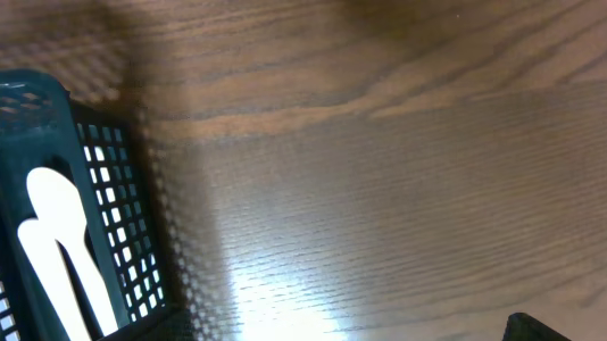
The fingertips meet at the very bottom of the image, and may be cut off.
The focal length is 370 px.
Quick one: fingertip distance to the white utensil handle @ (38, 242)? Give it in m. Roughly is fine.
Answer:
0.27 m.
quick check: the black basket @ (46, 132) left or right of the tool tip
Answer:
Left.
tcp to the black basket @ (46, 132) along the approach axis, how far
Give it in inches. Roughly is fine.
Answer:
7 in.
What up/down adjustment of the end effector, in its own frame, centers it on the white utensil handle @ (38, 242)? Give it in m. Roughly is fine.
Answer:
0.06 m down.
